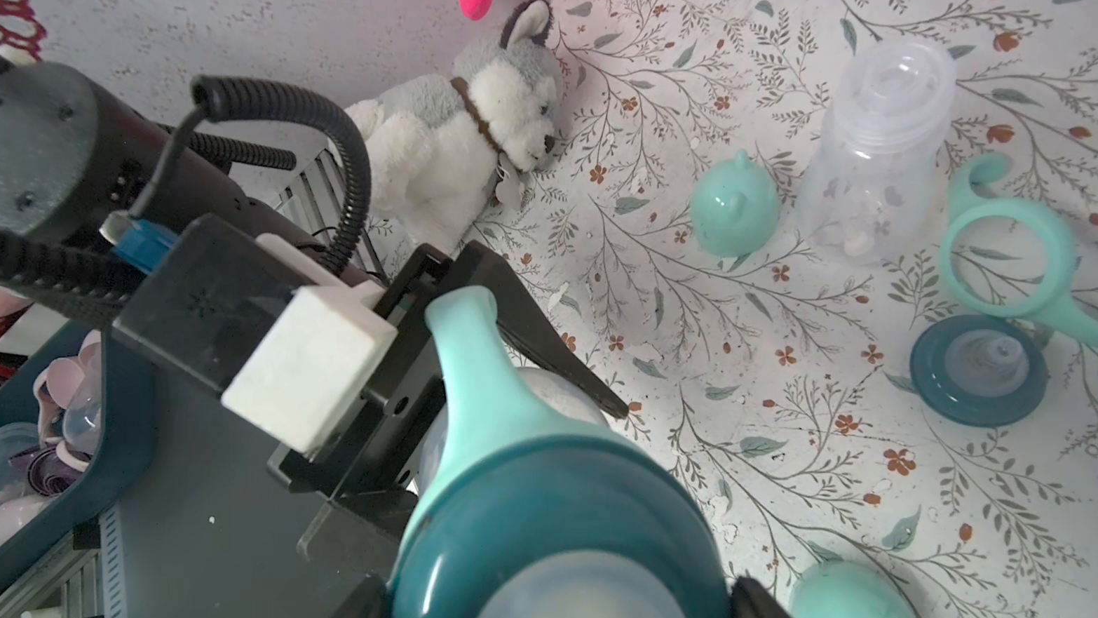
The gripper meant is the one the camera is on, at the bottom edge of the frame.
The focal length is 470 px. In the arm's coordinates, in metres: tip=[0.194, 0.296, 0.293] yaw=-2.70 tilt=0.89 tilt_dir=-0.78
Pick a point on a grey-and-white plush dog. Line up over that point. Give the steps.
Grey-and-white plush dog: pixel (460, 132)
Where the gripper would land: (562, 608)
Error right in the picture ≈ -0.179 m
Error up in the picture ≈ 0.331 m
Picture right, in the arm's axes = (cos(yaw), sin(yaw)) = (cos(-2.70), sin(-2.70)) = (-0.904, -0.427)
Picture up, in the arm's axes = (-sin(yaw), cos(yaw)) = (0.427, -0.904)
Move = error right * picture right + error up * picture up = -0.179 * (-0.904, -0.427) + 0.331 * (0.427, -0.904) = (0.303, -0.223) m
Target = tip + move = (0.194, 0.296) + (0.303, -0.223) = (0.497, 0.073) m
Length of the move = sqrt(0.303^2 + (-0.223)^2) = 0.376 m
Lined up already (within 0.02 m)? 0.376 >= 0.02, so no
